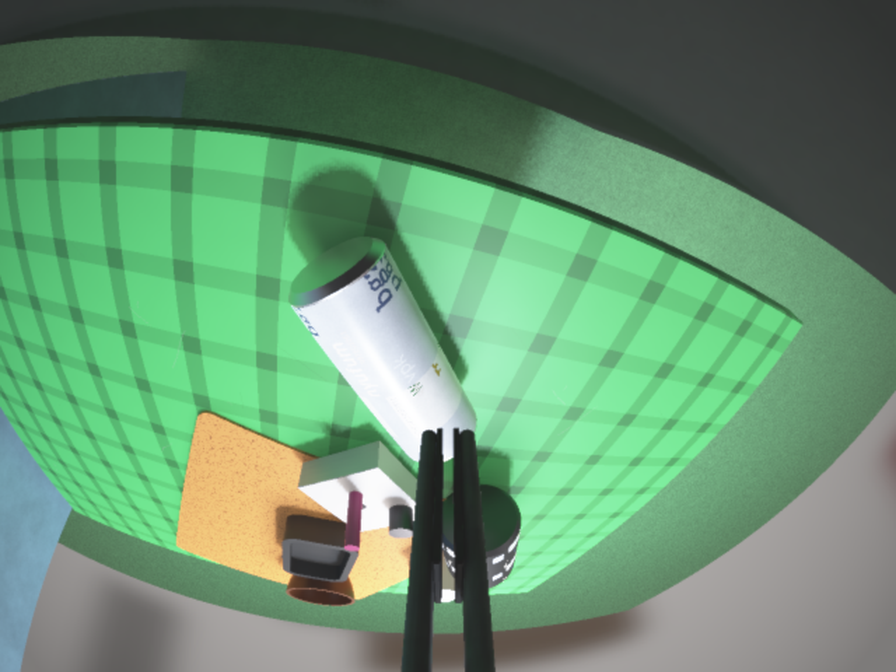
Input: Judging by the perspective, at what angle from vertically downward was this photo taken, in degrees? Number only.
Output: 37
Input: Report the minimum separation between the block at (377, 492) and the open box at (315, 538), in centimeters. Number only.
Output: 3.8
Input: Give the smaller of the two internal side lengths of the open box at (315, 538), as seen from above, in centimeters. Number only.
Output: 6.7
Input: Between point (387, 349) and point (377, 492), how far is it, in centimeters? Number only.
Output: 16.7
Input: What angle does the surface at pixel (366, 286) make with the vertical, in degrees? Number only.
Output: 51
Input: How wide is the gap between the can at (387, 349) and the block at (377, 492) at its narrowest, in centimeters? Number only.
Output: 3.7
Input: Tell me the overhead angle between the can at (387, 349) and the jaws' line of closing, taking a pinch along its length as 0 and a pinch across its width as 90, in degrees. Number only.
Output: 68
